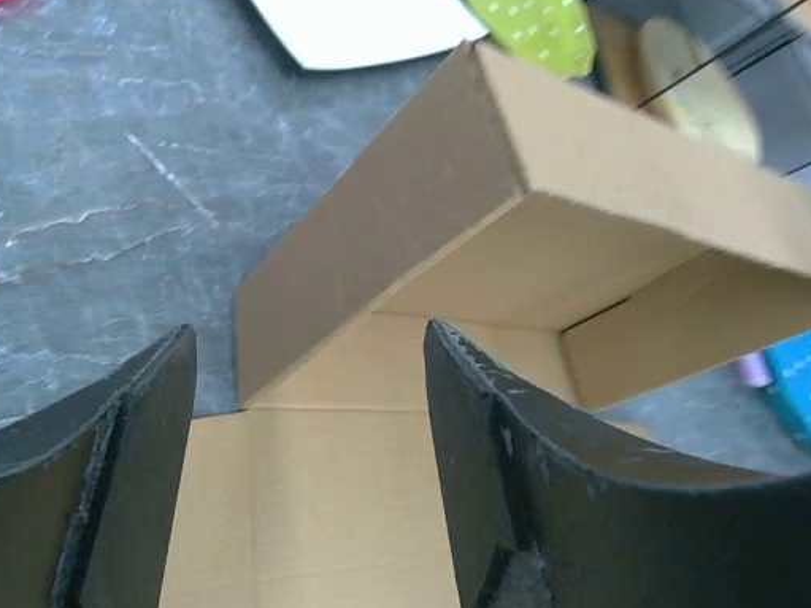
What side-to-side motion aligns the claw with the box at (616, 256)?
Right 6.4 inches.

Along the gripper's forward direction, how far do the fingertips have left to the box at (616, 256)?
5.3 inches.

